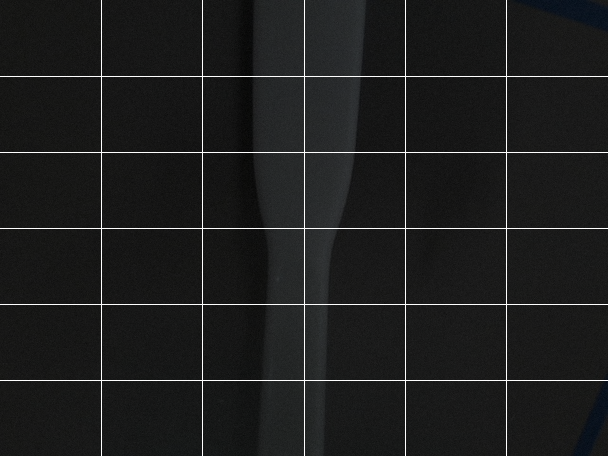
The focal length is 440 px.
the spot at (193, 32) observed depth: 0.204 m
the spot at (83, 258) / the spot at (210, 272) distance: 0.064 m
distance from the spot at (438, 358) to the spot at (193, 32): 0.208 m
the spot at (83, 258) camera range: 0.223 m
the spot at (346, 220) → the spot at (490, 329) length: 0.100 m
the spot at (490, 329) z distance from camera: 0.238 m
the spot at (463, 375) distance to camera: 0.243 m
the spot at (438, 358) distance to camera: 0.240 m
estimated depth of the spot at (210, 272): 0.227 m
